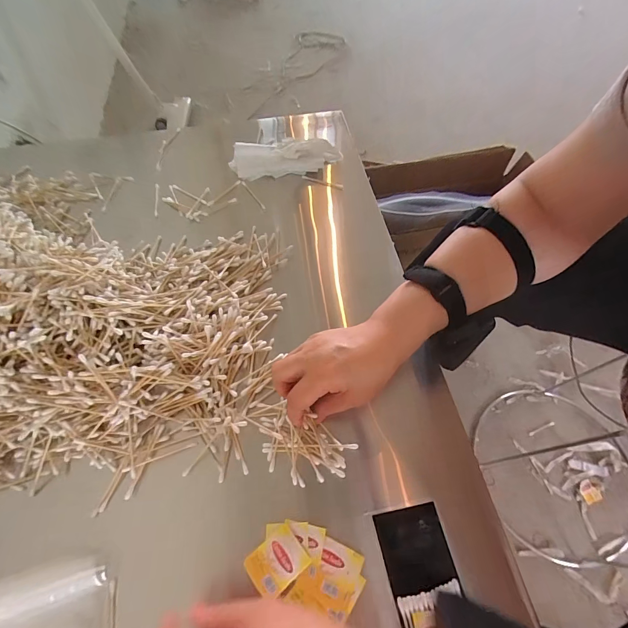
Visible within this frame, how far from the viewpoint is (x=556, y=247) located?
0.333m

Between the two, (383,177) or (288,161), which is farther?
(383,177)

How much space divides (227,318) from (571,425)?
85.3 cm

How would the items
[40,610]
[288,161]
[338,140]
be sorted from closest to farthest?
[40,610]
[288,161]
[338,140]

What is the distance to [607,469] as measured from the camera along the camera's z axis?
73.1cm

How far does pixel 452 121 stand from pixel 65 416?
1.541 metres

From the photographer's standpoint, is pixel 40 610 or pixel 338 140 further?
pixel 338 140

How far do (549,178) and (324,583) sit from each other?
42.0cm

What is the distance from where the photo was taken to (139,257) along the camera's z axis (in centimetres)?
46.6

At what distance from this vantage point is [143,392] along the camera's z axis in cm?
34.4

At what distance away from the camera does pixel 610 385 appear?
2.707 feet

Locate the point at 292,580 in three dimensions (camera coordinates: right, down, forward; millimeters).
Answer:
(-19, 232, 296)

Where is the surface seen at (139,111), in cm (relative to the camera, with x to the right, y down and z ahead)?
(-68.7, -79.5, 132.3)

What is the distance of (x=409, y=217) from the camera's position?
2.018ft

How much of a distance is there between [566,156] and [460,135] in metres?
1.296

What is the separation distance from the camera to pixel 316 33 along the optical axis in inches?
63.12

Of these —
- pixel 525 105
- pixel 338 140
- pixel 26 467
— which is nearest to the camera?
pixel 26 467

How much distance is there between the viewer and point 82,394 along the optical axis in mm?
331

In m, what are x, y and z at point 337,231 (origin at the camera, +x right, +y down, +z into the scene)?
(0.043, -0.154, 0.629)

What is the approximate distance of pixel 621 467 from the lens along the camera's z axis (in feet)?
2.398

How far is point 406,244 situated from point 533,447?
547 mm

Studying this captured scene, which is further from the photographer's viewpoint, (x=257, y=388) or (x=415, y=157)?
(x=415, y=157)

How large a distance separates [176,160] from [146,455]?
1.809 feet
